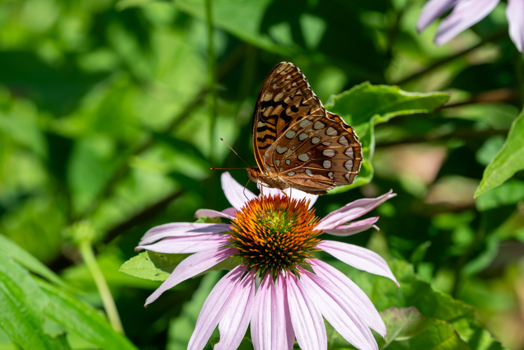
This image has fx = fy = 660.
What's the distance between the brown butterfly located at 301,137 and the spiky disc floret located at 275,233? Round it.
about 4 cm
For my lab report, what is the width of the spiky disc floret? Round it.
about 3 cm
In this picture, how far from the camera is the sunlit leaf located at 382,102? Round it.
about 24 cm
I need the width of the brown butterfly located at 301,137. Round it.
about 4 cm
